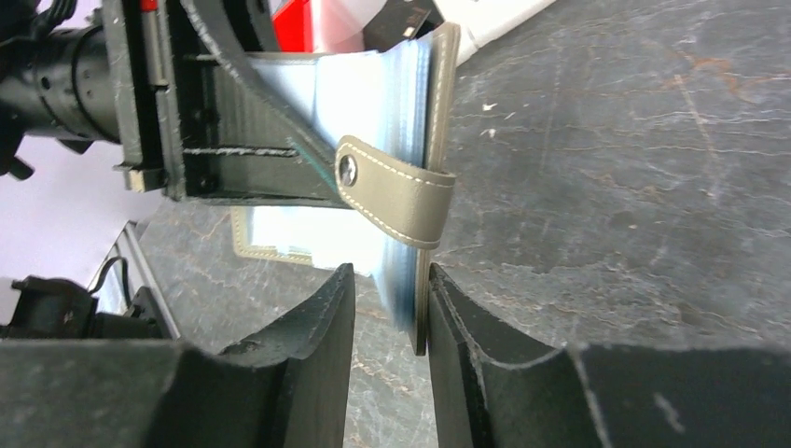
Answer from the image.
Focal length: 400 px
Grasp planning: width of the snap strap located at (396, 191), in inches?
About 0.8 in

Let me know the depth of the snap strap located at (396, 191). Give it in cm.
About 11.1 cm

